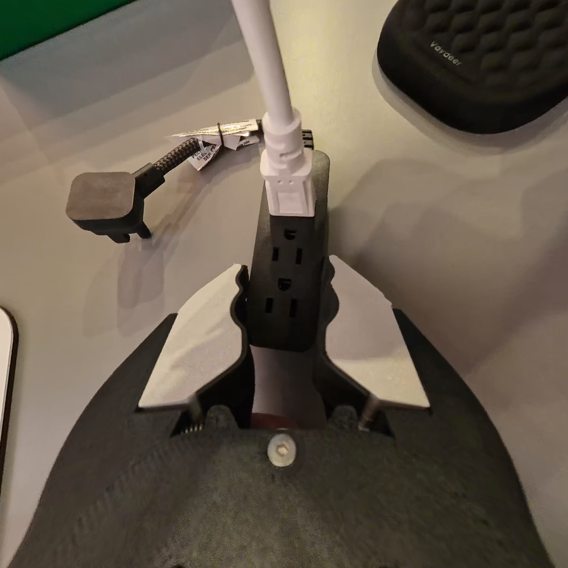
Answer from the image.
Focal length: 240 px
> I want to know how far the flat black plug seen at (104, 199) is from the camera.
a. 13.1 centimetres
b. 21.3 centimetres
a. 13.1 centimetres
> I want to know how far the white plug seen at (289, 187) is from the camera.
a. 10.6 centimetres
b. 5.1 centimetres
a. 10.6 centimetres
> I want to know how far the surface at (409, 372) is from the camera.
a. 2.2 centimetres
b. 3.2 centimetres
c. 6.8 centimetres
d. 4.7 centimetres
c. 6.8 centimetres
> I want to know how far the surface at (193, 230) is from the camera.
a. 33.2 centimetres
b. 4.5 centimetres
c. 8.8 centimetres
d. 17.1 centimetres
d. 17.1 centimetres
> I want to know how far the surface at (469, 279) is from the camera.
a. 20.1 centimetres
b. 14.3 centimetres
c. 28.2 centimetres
b. 14.3 centimetres
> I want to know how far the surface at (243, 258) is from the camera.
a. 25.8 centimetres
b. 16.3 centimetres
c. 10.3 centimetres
b. 16.3 centimetres
